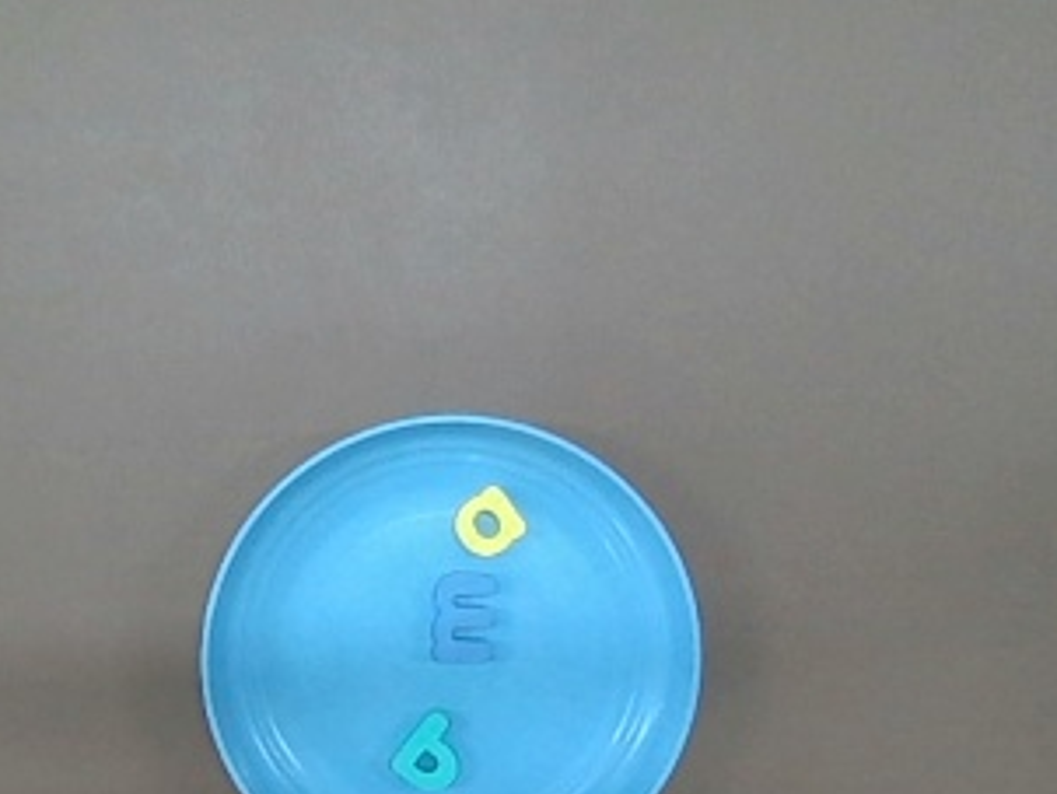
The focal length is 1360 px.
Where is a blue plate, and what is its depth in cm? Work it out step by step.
Pixel: (449, 613)
Edge pixels: (204, 659), (698, 659)
Size in pixels = 698 − 204 = 494 px
Physical size ≈ 19.6 cm
Depth = focal length × physical size ÷ size in pixels = 1360 × 19.6 ÷ 494 = 54.0 cm
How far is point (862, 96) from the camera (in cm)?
52.8
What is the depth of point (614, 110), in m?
0.527
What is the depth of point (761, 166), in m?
0.532
